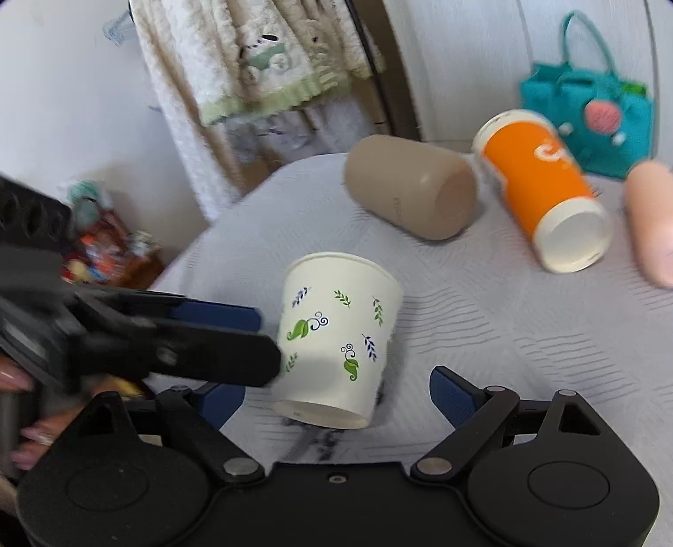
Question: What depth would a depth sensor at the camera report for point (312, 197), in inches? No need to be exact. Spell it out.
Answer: Fifteen inches.

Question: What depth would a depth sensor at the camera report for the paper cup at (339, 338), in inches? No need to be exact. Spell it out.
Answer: Six inches.

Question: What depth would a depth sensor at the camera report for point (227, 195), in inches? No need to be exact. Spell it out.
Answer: Thirty-seven inches.

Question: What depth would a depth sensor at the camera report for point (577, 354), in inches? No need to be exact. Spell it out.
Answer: Six inches.

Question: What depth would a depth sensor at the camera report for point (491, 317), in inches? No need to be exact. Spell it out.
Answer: Seven inches.

